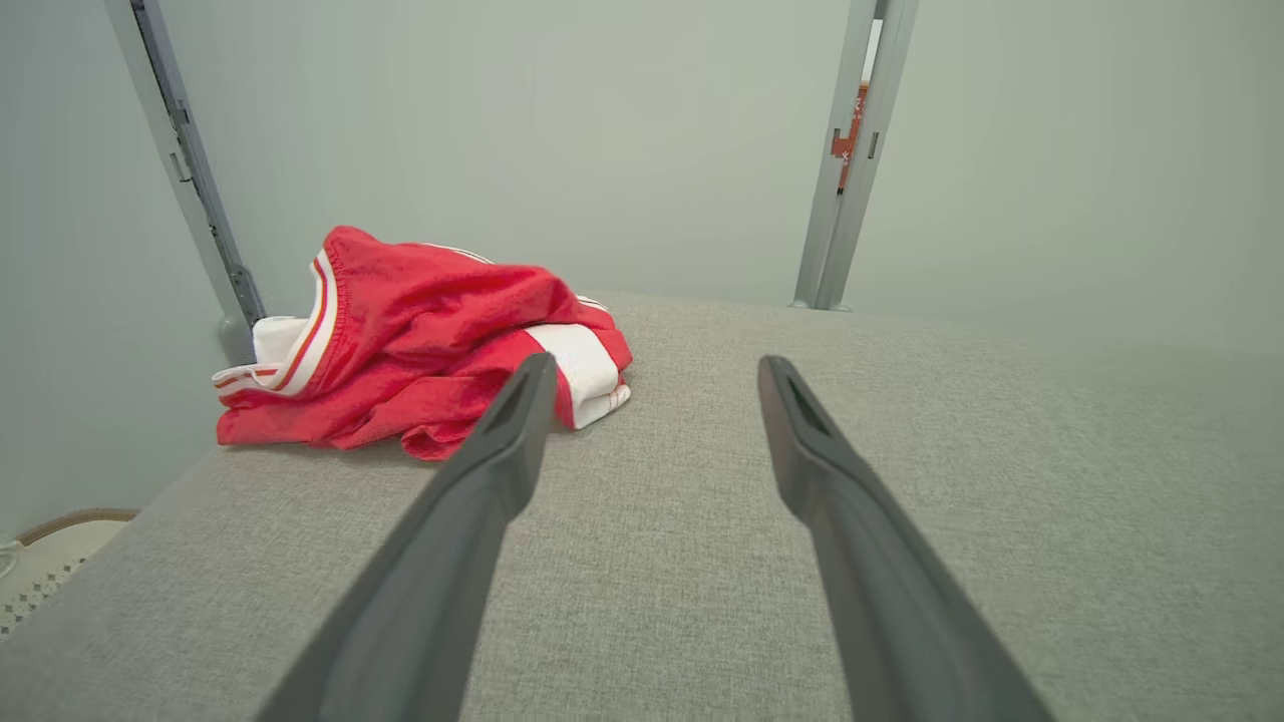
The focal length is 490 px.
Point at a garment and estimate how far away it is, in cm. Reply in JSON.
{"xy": [401, 341], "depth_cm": 28.0}
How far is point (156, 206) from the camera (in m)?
0.557
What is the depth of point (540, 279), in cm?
30.6
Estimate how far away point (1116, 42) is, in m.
0.574
